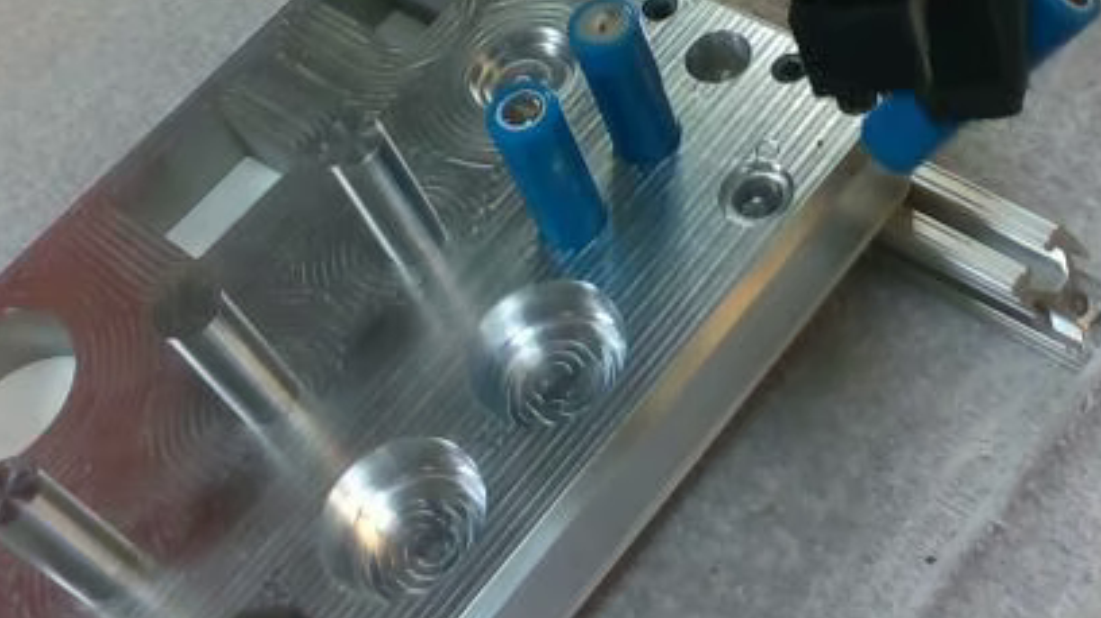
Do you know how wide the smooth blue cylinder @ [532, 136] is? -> 18 millimeters.
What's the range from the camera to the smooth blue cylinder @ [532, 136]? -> 383 millimeters.
